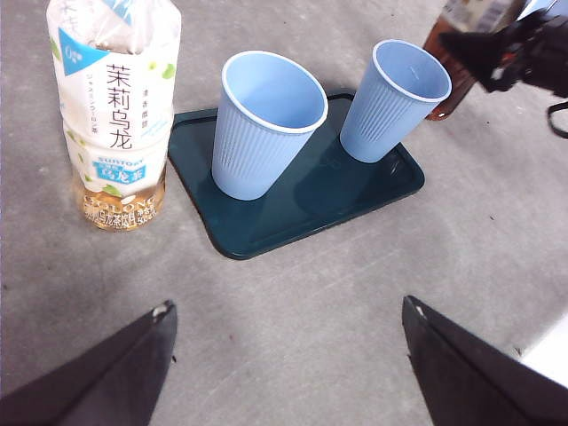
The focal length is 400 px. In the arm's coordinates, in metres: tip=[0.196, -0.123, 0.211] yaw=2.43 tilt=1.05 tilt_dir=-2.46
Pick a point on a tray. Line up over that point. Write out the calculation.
Tray: at (326, 188)
Spot straight below the gripper: below the image
Error right in the image ≈ 0.089 m
Error up in the image ≈ 0.218 m
Image right, in the arm's axes = (cos(yaw), sin(yaw)) = (cos(2.43), sin(2.43)) = (-0.757, 0.653)
Image up, in the arm's axes = (-sin(yaw), cos(yaw)) = (-0.653, -0.757)
Move = error right · image right + error up · image up = 0.089 · (-0.757, 0.653) + 0.218 · (-0.653, -0.757) = (-0.210, -0.107) m
Goal = tip + move = (0.196, -0.123) + (-0.210, -0.107) = (-0.014, -0.230) m
Distance to move = √((-0.210)² + (-0.107)²) = 0.236 m
Lined up before moving (within 0.02 m)? 0.236 ≥ 0.02, so no
